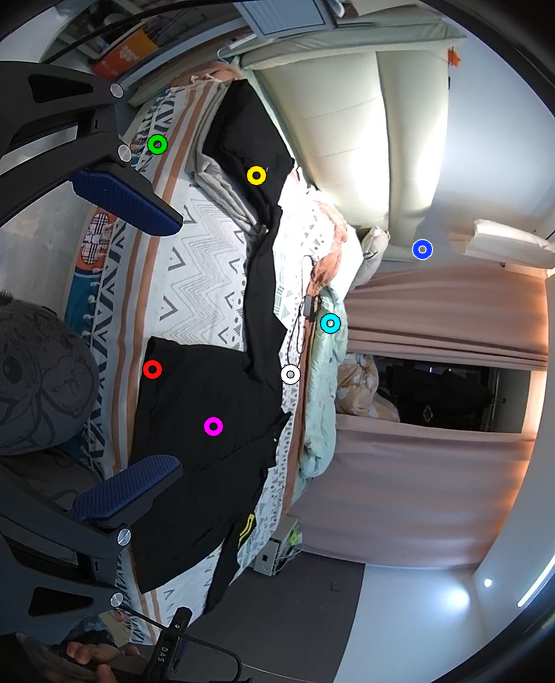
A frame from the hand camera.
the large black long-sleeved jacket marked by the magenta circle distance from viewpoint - 21 in
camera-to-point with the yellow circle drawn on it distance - 17 in
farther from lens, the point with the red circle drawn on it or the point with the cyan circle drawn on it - the point with the cyan circle drawn on it
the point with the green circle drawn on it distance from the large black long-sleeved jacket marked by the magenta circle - 22 in
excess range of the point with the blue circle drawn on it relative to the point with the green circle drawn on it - 52 in
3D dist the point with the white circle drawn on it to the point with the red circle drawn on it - 29 in
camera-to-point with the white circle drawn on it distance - 41 in
